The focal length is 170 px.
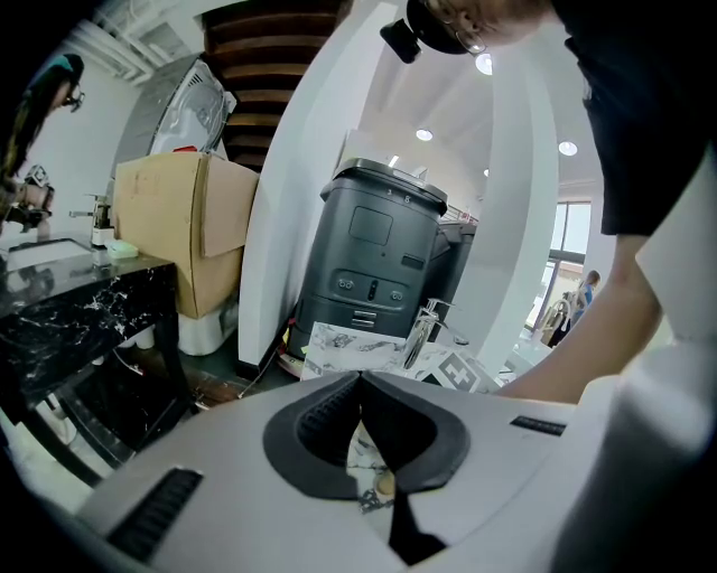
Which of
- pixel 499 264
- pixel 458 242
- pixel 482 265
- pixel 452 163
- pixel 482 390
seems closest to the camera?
pixel 482 390

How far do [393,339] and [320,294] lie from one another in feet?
1.266

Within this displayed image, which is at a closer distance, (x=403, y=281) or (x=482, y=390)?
(x=482, y=390)

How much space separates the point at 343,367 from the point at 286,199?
1.961 ft

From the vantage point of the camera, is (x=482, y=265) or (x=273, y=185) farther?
(x=482, y=265)

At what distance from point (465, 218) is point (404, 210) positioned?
33.05 inches

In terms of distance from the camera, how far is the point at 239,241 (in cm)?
48.3

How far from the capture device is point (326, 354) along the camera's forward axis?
13.53 inches

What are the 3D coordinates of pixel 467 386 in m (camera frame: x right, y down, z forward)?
(0.136, 0.123, 0.172)

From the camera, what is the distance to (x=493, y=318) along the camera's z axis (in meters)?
0.460

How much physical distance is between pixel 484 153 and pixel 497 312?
3.978 metres

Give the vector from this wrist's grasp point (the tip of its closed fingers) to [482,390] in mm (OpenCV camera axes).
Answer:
(289, 190, 206)

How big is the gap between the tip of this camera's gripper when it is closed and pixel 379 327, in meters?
0.648

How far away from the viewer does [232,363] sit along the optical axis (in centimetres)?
70.2

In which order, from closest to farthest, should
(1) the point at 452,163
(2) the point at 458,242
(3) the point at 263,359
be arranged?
(3) the point at 263,359 → (2) the point at 458,242 → (1) the point at 452,163

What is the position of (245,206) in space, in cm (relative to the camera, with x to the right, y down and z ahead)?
(-36.5, -26.8, 46.2)

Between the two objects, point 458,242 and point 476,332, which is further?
point 458,242

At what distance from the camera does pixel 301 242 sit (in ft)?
3.365

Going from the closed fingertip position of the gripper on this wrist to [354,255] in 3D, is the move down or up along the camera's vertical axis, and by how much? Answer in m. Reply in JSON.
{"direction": "up", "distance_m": 0.181}

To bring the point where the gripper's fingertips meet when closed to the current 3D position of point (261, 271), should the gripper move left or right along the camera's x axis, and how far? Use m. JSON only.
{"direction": "left", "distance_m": 0.350}

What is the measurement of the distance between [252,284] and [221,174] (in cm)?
37.7

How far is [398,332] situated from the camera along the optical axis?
2.540 ft

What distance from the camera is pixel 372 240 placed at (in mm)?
644

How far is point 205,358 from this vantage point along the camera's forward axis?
652 millimetres

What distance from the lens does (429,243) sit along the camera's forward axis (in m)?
0.712

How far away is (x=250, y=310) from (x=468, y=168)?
12.910 feet

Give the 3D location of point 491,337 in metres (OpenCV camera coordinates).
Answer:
(0.441, 0.163, 0.466)
